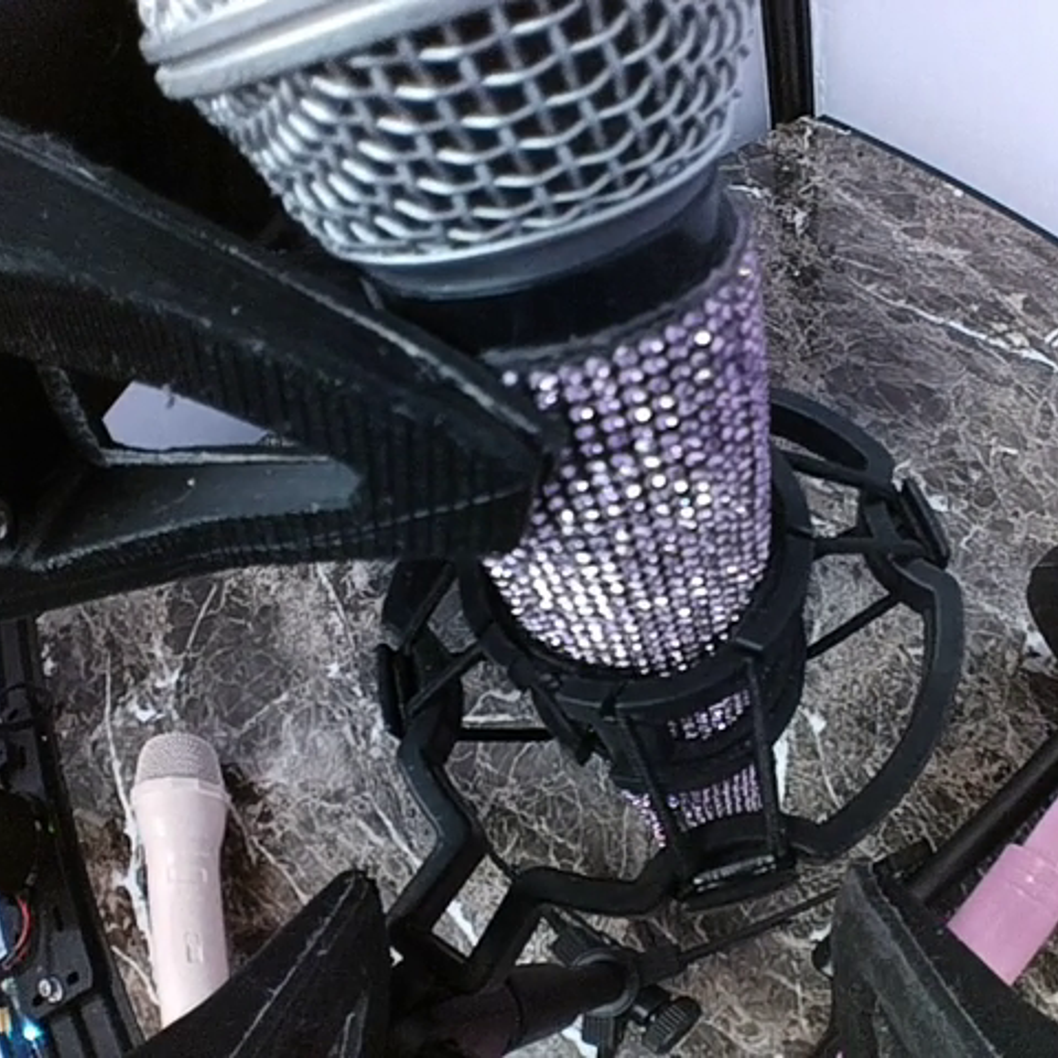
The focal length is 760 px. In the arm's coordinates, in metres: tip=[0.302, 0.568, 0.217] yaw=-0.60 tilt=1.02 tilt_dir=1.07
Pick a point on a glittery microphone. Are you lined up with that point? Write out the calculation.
Glittery microphone: at (505, 159)
Where the gripper would land if lowered straight down: (620, 917)
Gap right in the image ≈ 0.007 m (as if seen from straight overhead; perspective puts the point's pixel left of the landing spot)
Gap up in the image ≈ 0.038 m
Image right, in the arm's axes = (cos(yaw), sin(yaw)) = (cos(-0.60), sin(-0.60)) = (0.825, -0.565)
Image up, in the arm's axes = (-sin(yaw), cos(yaw)) = (0.565, 0.825)
Move = gap right × image right + gap up × image up = 0.007 × (0.825, -0.565) + 0.038 × (0.565, 0.825) = (0.027, 0.027) m
Goal = tip + move = (0.302, 0.568) + (0.027, 0.027) = (0.329, 0.595) m
Length of the move = √(0.027² + 0.027²) = 0.038 m
Lined up (within 0.02 m)? 0.038 ≥ 0.02, so no
